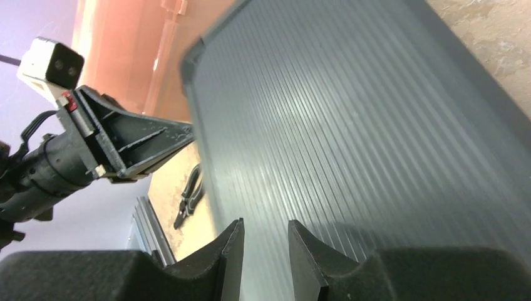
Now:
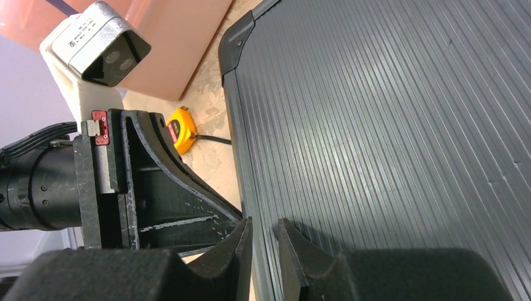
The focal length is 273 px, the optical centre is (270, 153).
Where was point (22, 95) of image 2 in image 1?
hidden
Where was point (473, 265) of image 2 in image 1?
on the gripper
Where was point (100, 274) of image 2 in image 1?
on the gripper
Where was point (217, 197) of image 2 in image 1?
moved
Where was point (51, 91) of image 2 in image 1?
hidden
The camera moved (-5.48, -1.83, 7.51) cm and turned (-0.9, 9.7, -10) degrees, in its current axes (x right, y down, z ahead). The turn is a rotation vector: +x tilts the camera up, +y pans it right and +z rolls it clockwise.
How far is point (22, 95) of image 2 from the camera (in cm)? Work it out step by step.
In image 1: hidden, so can't triangulate
Depth ~ 49.1 cm
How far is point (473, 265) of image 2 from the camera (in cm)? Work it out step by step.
In image 1: it moves with the camera, so can't triangulate
Depth ~ 3.2 cm
